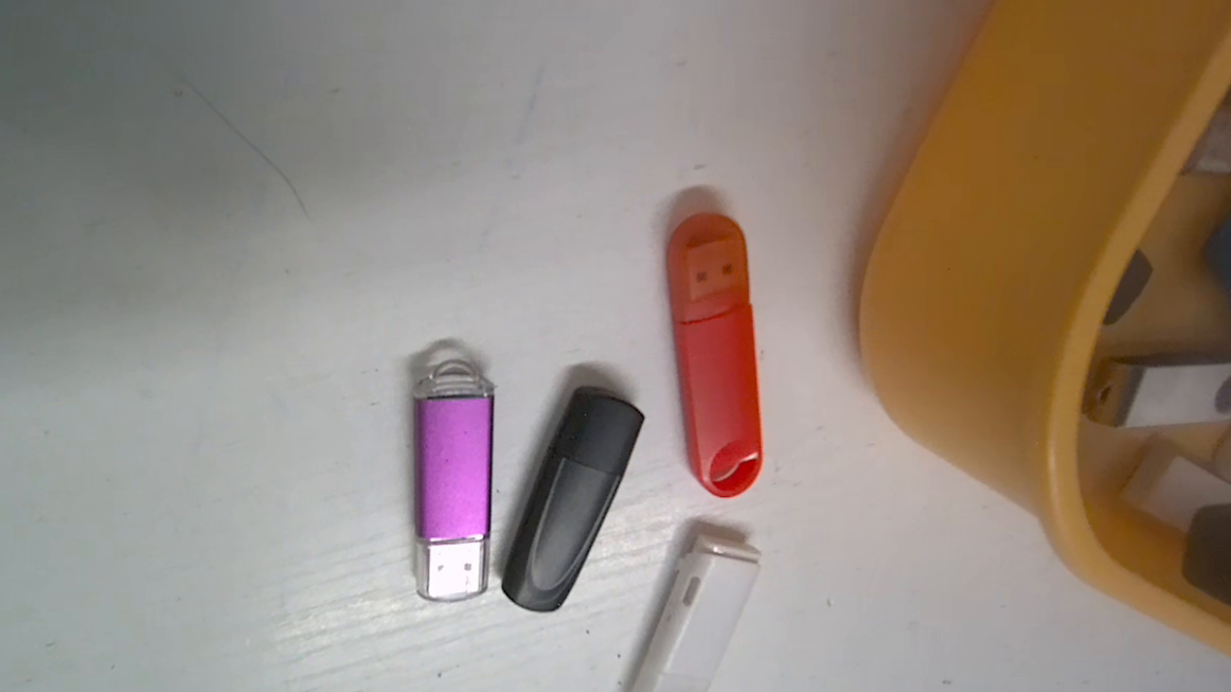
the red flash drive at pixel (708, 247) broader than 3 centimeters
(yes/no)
no
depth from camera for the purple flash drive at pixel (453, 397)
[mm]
151 millimeters
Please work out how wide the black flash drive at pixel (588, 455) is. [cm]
1.8 centimeters
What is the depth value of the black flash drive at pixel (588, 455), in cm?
16.2 centimeters
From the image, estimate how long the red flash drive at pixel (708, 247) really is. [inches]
2.5 inches
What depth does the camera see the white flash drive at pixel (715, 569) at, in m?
0.182 meters
